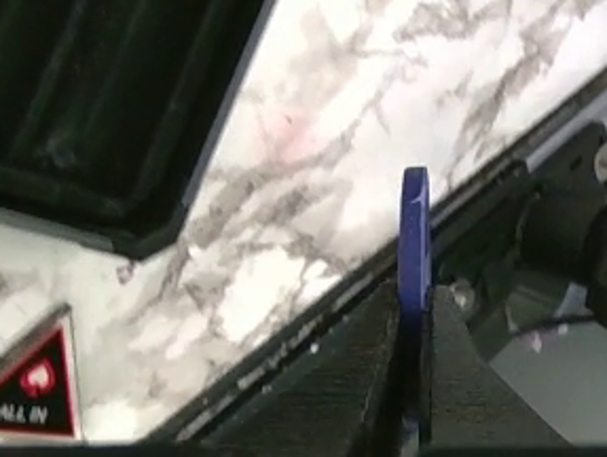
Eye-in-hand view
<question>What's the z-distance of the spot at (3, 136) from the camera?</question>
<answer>32 cm</answer>
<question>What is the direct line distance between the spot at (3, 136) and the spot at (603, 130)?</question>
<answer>45 cm</answer>
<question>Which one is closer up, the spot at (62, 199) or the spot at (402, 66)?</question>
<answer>the spot at (62, 199)</answer>
